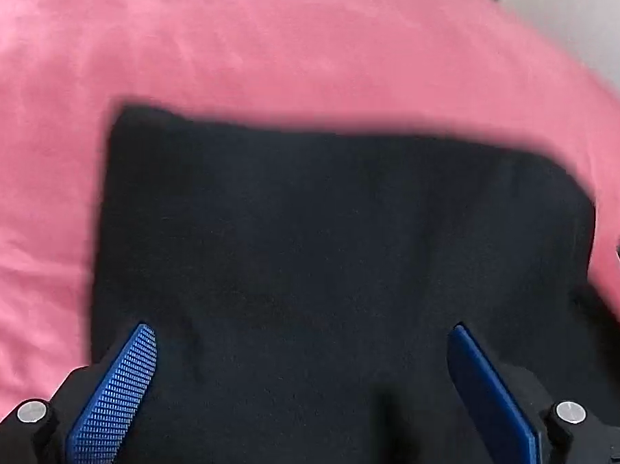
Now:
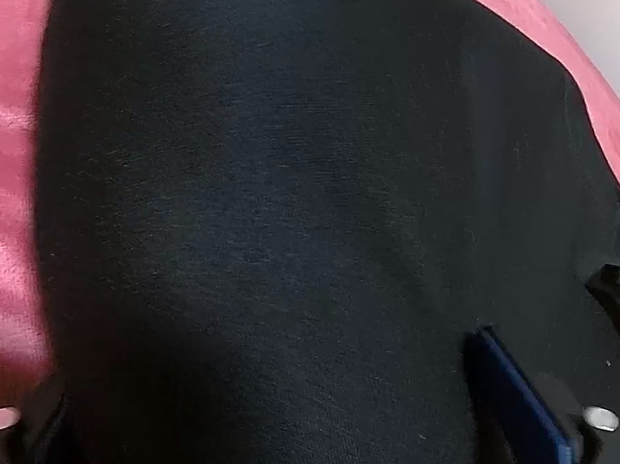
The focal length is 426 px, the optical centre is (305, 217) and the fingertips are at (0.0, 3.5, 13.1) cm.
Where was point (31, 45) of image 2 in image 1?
[87, 223]
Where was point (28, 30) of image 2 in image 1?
[84, 212]
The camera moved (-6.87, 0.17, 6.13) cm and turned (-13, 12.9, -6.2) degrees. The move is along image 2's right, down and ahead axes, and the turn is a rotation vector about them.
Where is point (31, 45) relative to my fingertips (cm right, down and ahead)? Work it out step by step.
Same point in image 1: (87, 223)
Lens distortion: too large to triangulate
Depth ≈ 11.2 cm
Right of the camera ≈ -9.2 cm
Down from the camera ≈ -5.7 cm
Offset = (right, down, depth) - fingertips = (-9.2, -5.7, 11.2) - (0.0, 3.5, 13.1) = (-9.2, -9.2, -1.9) cm
Between the fingers? no
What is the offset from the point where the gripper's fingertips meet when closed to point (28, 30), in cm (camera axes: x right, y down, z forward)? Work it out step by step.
Same point in image 1: (84, 212)
Lens distortion: too large to triangulate
Depth ≈ 11.4 cm
Right of the camera ≈ -9.6 cm
Down from the camera ≈ -6.5 cm
Offset = (right, down, depth) - fingertips = (-9.6, -6.5, 11.4) - (0.0, 3.5, 13.1) = (-9.6, -10.0, -1.7) cm
Between the fingers? no
